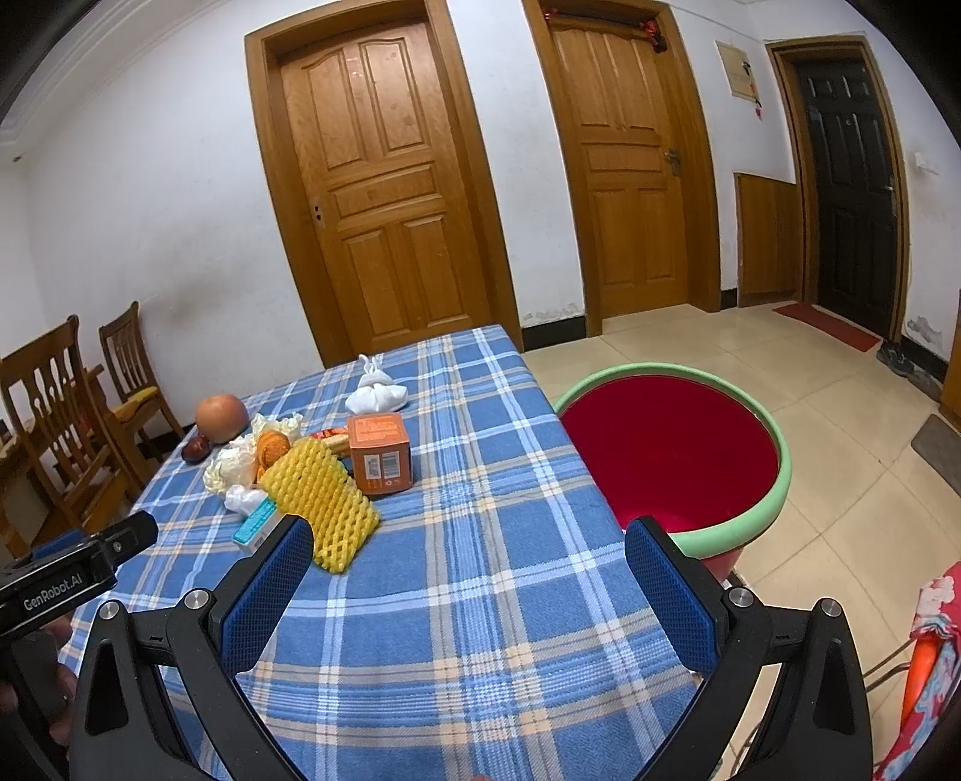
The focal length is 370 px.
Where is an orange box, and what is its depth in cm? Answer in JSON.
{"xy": [378, 437], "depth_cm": 26.6}
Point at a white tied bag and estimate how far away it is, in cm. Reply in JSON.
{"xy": [375, 394], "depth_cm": 38.2}
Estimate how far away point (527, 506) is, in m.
0.242
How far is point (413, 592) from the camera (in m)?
0.200
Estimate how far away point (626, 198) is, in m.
1.687
